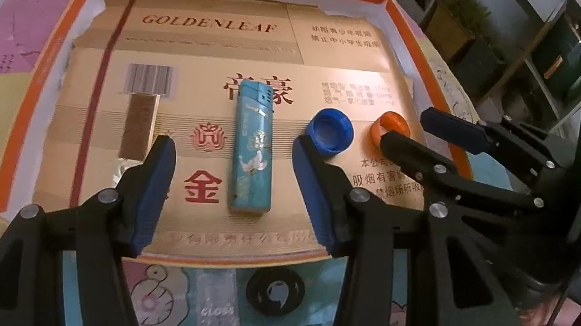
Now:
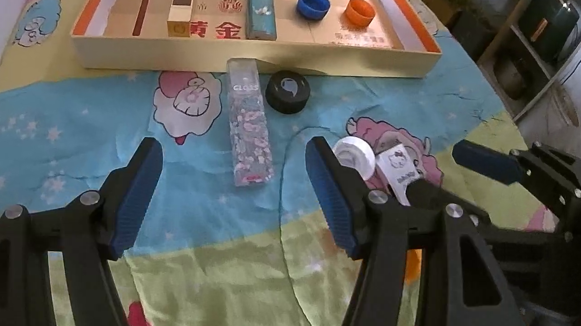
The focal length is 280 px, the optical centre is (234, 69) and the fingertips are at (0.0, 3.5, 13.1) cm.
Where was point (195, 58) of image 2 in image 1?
[152, 250]
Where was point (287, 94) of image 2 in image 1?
[273, 305]
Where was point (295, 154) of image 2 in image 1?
out of view
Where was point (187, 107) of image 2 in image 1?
[144, 317]
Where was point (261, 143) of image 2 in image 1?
out of view
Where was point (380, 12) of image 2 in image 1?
[414, 122]
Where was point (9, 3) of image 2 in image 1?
out of view
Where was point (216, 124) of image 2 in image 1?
out of view
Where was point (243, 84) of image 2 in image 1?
[214, 307]
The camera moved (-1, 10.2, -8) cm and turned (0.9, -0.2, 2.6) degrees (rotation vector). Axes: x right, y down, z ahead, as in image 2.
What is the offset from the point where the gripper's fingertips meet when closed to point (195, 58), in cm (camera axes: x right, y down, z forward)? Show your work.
Same point in image 1: (152, 250)
Lens distortion: too large to triangulate
Depth ≈ 18.5 cm
Right of the camera = (x - centre x) · depth / focal length = (195 - 234) · 18.5 / 280 = -2.6 cm
Down from the camera = (y - centre y) · depth / focal length = (58 - 69) · 18.5 / 280 = -0.7 cm
From the fingertips = (right, down, depth) - fingertips = (-2.6, -0.7, 18.5) - (0.0, 3.5, 13.1) = (-2.6, -4.2, 5.4) cm
Between the fingers? no
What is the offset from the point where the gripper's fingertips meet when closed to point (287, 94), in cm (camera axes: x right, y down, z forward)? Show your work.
Same point in image 1: (273, 305)
Lens distortion: too large to triangulate
Depth ≈ 18.0 cm
Right of the camera = (x - centre x) · depth / focal length = (287 - 234) · 18.0 / 280 = 3.4 cm
Down from the camera = (y - centre y) · depth / focal length = (94 - 69) · 18.0 / 280 = 1.6 cm
From the fingertips = (right, down, depth) - fingertips = (3.4, 1.6, 18.0) - (0.0, 3.5, 13.1) = (3.4, -1.9, 4.9) cm
Between the fingers? no
